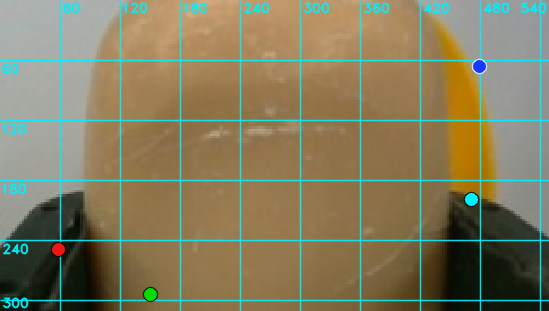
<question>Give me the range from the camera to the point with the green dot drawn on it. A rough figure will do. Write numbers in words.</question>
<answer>eight centimetres</answer>
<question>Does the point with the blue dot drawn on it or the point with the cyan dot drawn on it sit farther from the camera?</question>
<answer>the point with the blue dot drawn on it</answer>
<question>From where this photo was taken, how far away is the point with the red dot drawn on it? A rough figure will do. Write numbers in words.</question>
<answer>eight centimetres</answer>
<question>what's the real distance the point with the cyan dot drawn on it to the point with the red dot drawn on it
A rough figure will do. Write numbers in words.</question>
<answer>seven centimetres</answer>
